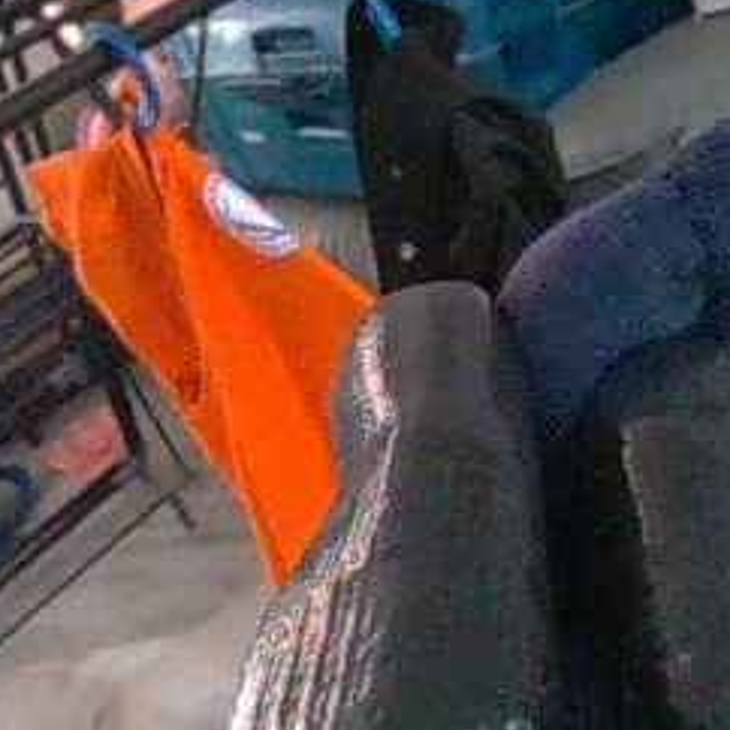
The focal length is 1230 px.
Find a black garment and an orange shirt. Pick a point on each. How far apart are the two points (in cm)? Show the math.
Black garment: pixel (460, 161), depth ≈ 80.4 cm
Orange shirt: pixel (239, 318), depth ≈ 74.4 cm
Offset across the image ≈ 16.8 cm
Depth offset = 80.4 − 74.4 = 6.0 cm
Distance = √(offset across the image² + depth offset²) = √(16.8² + 6.0²) = 17.8 cm
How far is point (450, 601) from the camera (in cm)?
6.2
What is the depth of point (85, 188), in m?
0.78
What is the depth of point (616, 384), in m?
0.08
